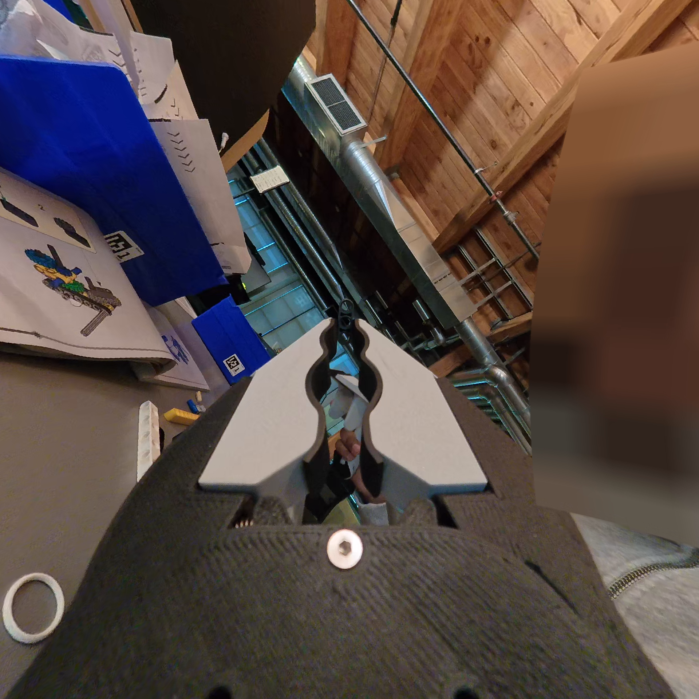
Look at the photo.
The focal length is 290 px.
Tell me the distance between the spot at (132, 39) and the small black lego beam at (345, 314). Give it in metres.
0.248 m.

Work out which of the spot at (486, 154) and the small black lego beam at (345, 314) is closer to the camera.
The small black lego beam at (345, 314).

From where this photo was taken, how far away is the spot at (358, 48) in metres?
3.268 m.

Estimate the distance from the camera to the spot at (298, 389). Give it in metres.
0.090 m.

Need the farther of the spot at (383, 401) and the spot at (132, 39) from the camera.
The spot at (132, 39).

Tell me which of the spot at (384, 79) and the spot at (117, 337) is more distant from the lens.
The spot at (384, 79).

